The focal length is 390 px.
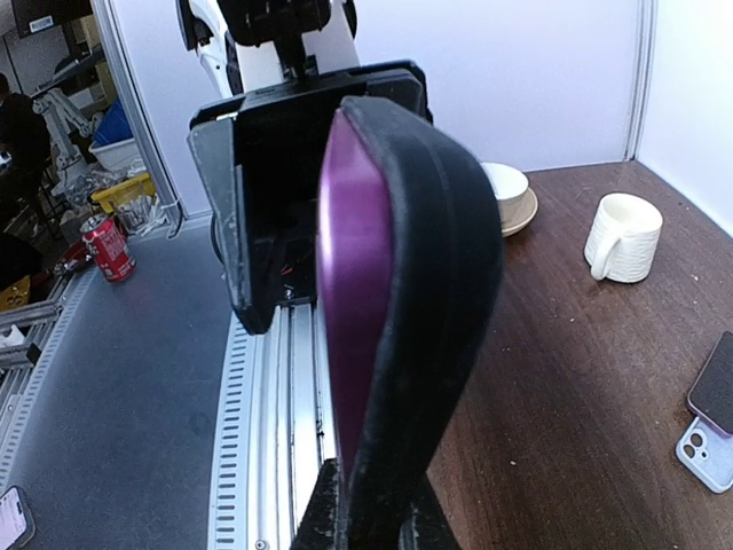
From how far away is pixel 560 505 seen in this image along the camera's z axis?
0.870 feet

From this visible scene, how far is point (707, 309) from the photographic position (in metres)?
0.384

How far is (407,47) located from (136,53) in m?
0.474

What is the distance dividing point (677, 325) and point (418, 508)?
48.5 cm

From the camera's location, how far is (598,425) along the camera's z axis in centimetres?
31.4

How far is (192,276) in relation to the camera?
0.576 metres

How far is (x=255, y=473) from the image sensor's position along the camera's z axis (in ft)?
1.069

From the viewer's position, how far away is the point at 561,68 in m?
0.632

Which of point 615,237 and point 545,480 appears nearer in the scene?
point 545,480

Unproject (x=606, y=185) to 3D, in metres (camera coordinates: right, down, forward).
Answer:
(0.448, -0.167, 0.638)

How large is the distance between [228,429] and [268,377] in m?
0.075

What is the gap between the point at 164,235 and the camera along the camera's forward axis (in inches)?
27.18

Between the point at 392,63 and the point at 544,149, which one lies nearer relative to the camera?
the point at 392,63

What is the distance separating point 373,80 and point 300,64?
69 mm

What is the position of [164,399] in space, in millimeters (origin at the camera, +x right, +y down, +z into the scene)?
(-247, 151, 401)

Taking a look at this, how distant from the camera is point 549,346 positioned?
39.7 cm

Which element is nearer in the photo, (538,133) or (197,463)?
(197,463)
